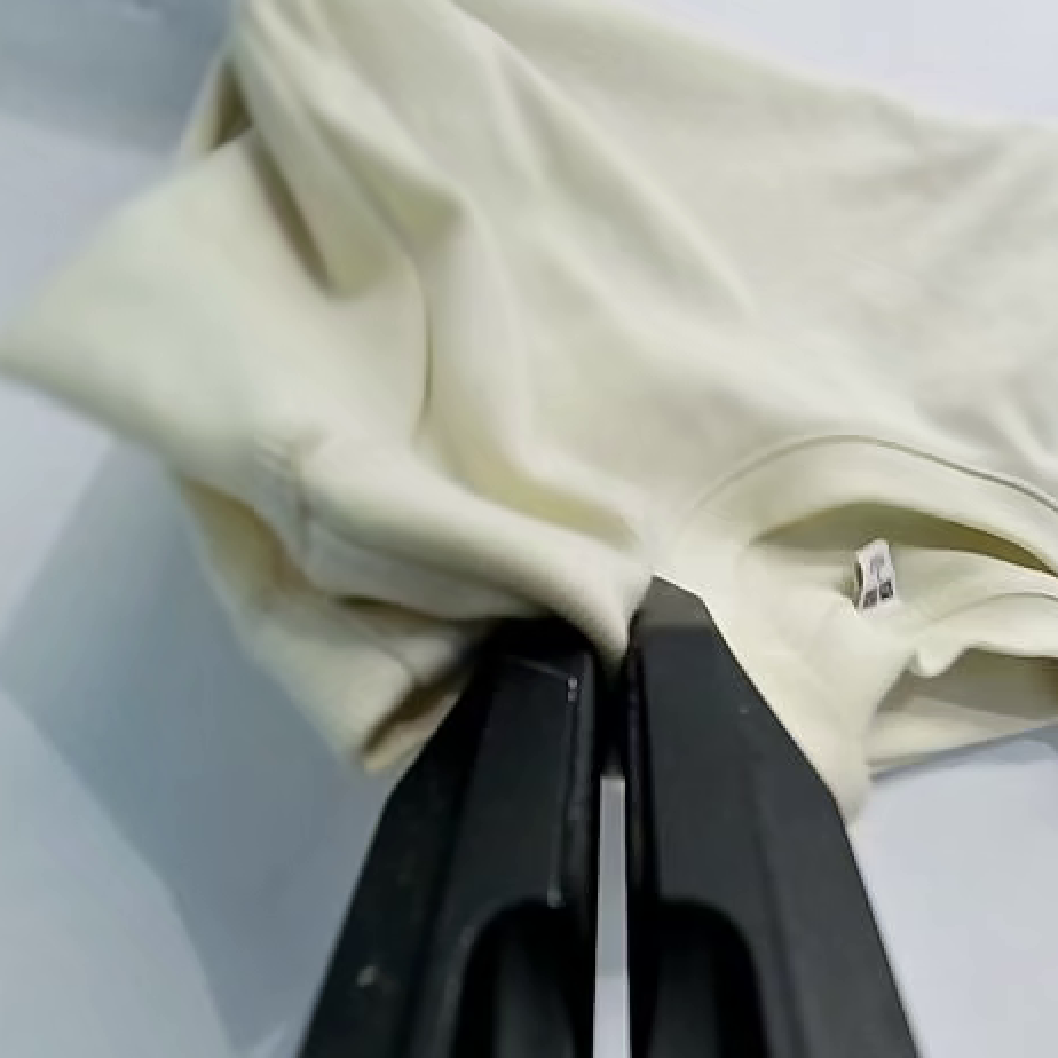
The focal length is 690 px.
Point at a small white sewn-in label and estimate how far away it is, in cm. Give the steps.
Position in the image: (878, 589)
Edge pixels: (875, 541), (878, 607)
Span in the image = sqrt((878 - 875)^2 + (607 - 541)^2) = 66 px
Real span ≈ 1.5 cm
Depth = focal length * real span / span in the image = 690 * 1.5 / 66 = 15.7 cm
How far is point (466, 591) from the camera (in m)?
0.076
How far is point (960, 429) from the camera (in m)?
0.193
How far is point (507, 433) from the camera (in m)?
0.107
